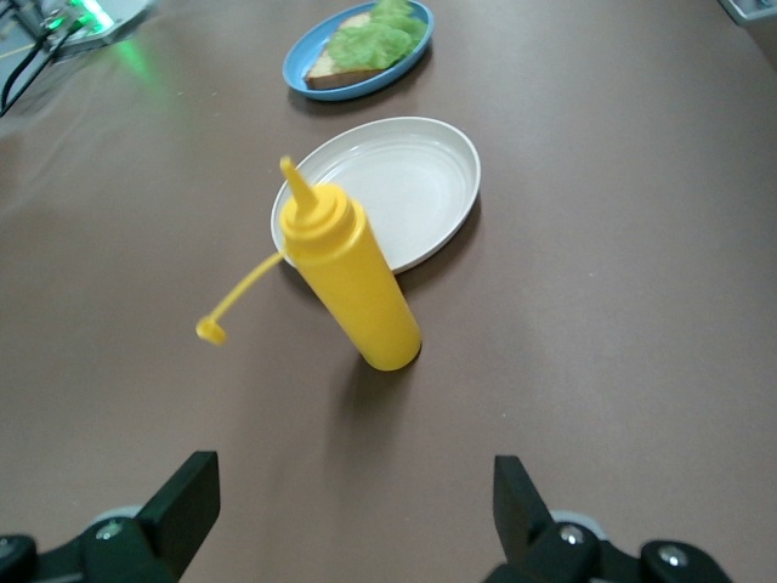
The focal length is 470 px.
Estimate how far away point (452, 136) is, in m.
0.44
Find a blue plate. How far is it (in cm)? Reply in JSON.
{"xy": [308, 47], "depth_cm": 64.0}
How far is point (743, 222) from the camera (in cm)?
33.0
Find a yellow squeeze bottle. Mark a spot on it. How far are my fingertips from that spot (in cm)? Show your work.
Where the fingertips would meet: pixel (360, 464), depth ~ 16.4 cm
Yellow squeeze bottle: pixel (333, 249), depth ~ 23.2 cm
Forward = object depth - fingertip depth = 23.2 - 16.4 = 6.8 cm
Right of the fingertips ~ -1.8 cm
Down from the fingertips ~ -8.1 cm
Distance = sqrt(forward**2 + right**2 + down**2) = sqrt(6.8**2 + (-1.8)**2 + (-8.1)**2) = 10.7 cm
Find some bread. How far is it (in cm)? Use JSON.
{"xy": [324, 75], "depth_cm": 57.2}
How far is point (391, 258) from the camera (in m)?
0.40
